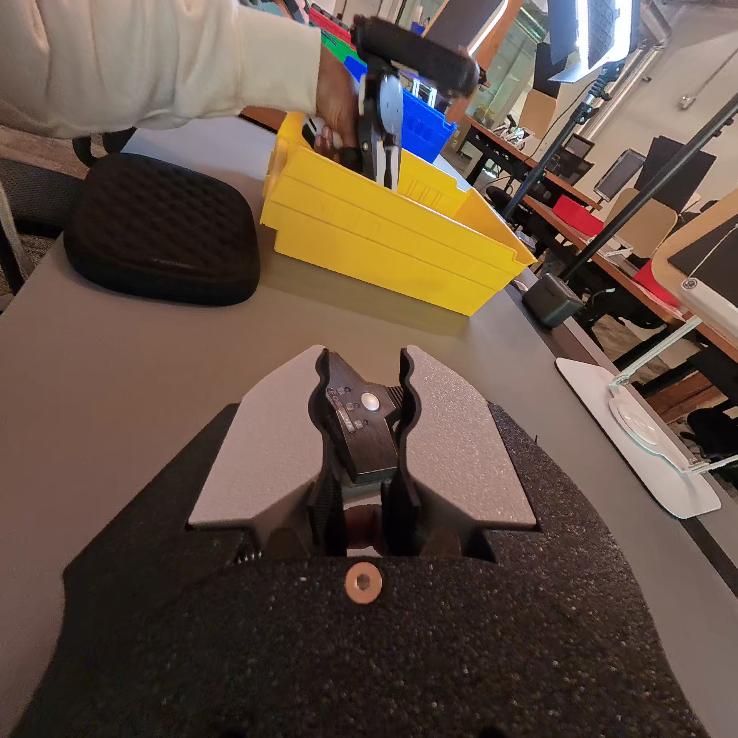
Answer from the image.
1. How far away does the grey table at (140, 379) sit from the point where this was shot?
7 in
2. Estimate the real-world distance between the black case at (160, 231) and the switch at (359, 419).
8 in
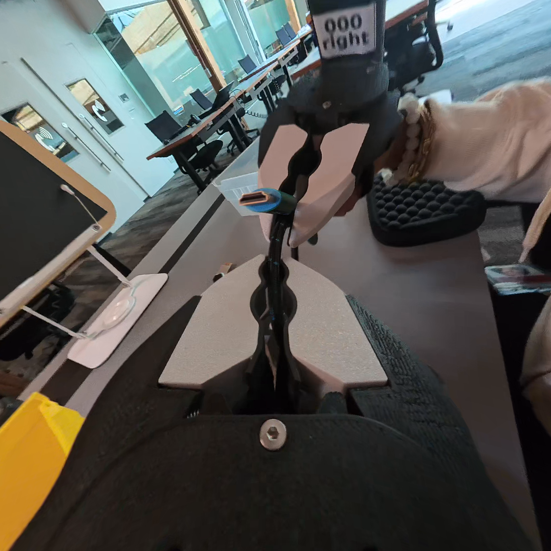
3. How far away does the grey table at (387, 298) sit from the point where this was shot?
10 in
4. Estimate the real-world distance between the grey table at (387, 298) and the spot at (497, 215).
50 in
